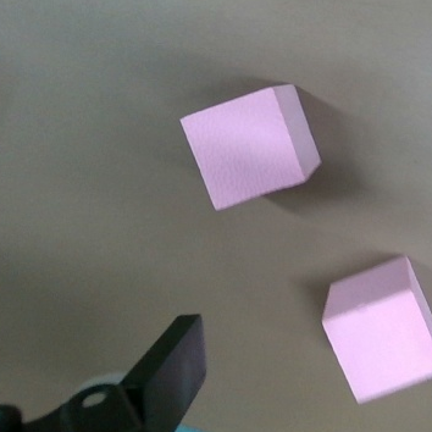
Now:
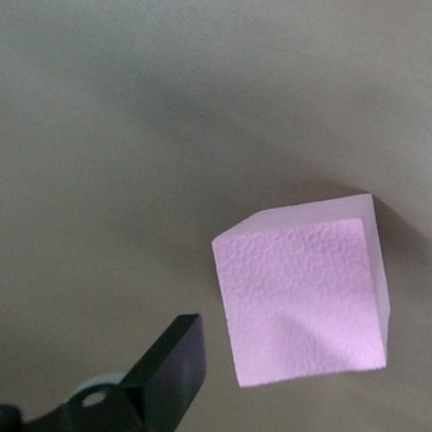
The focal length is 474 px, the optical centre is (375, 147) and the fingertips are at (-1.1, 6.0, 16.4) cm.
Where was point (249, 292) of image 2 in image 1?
[210, 147]
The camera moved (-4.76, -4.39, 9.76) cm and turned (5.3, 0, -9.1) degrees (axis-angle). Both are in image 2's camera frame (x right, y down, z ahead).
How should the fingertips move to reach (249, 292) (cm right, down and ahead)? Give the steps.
In image 1: (210, 147)
Lens distortion: small
With the camera's turn undone = (210, 147) rotated by (-5.3, 0, 9.1) degrees = (208, 165)
Shift in y = 165 - 292 = -127 px
Pixels from centre = 165 - 147 = 18 px
Depth = (focal length * move down - pixels from centre * move ahead) / shift = (474 * (-4.39) - 18 * 9.76) / (-127) = (-2080.86 - 175.68) / (-127) = -2256.54 / (-127) = 17.8 cm
Right of the camera = (x - centre x) * depth / focal length = (249 - 375) * 17.8 / 474 = -4.7 cm
Down from the camera = (y - centre y) * depth / focal length = (292 - 147) * 17.8 / 474 = 5.4 cm
Offset = (right, down, depth) - fingertips = (-4.7, 5.4, 17.8) - (-1.1, 6.0, 16.4) = (-3.6, -0.6, 1.4) cm
Between the fingers? no
